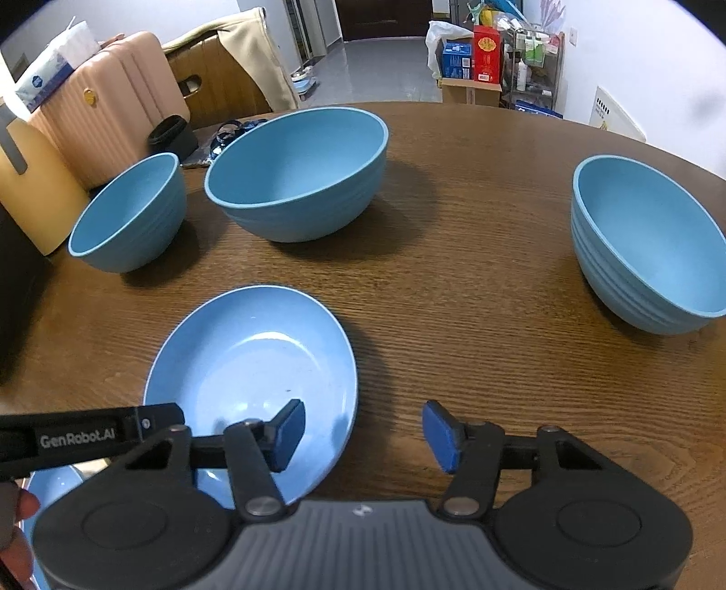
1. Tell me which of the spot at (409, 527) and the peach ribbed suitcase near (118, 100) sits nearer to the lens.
The spot at (409, 527)
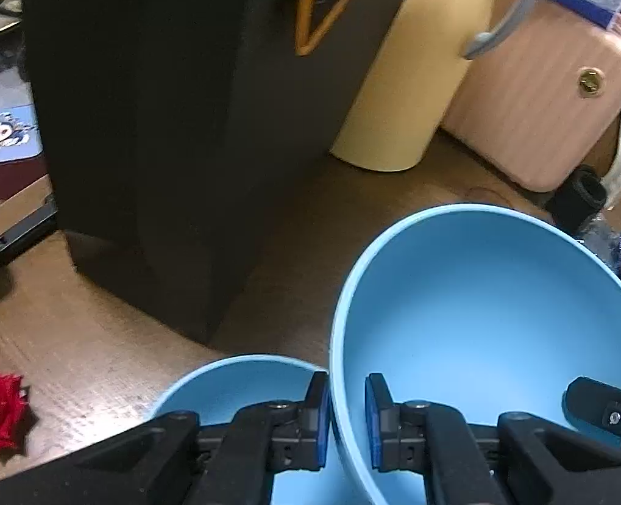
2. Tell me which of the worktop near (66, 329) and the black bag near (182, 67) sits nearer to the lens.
The black bag
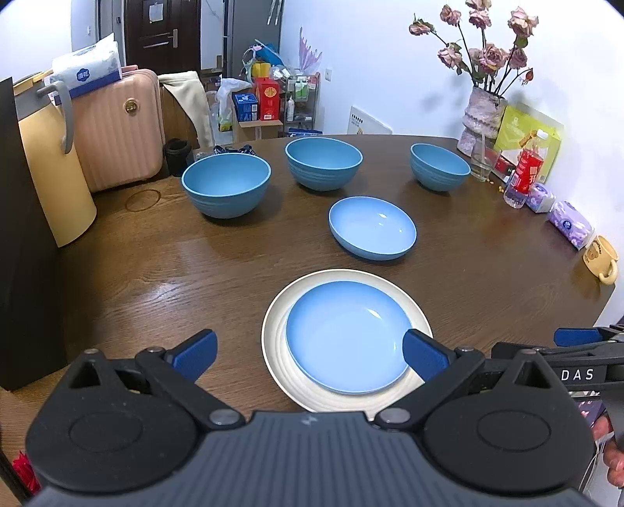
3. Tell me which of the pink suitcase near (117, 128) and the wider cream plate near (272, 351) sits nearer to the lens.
The wider cream plate
